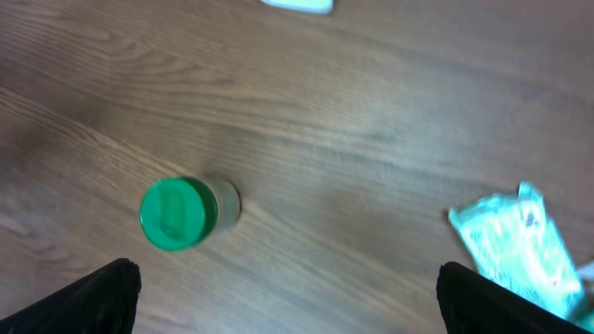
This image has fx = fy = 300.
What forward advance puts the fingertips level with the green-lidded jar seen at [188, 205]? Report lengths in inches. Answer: 5.9 inches
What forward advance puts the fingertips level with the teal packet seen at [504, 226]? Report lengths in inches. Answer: 5.8 inches
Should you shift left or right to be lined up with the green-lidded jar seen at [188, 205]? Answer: left
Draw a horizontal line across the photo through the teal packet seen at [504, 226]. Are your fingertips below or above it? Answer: below
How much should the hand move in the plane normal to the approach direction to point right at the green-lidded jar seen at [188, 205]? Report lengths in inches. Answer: left: 3.6 inches, down: 2.7 inches
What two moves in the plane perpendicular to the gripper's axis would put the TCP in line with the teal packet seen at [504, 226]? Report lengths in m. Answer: right: 0.185 metres, down: 0.088 metres
